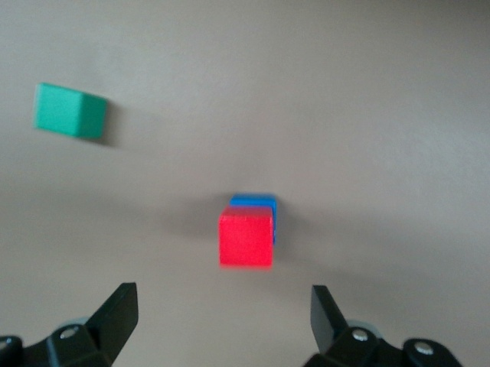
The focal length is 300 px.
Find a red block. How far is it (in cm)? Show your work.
Location: (246, 227)
Edge pixels: (245, 206), (245, 266)
Apparent size = 266 - 206 = 60 px
Physical size ≈ 5.7 cm
Distance from the camera = focal length * physical size / apparent size = 300 * 5.7 / 60 = 28.5 cm
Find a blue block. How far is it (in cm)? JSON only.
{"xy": [247, 199], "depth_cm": 33.1}
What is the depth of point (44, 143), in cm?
36.6
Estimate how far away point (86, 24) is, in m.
0.345
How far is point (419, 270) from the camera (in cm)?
36.1
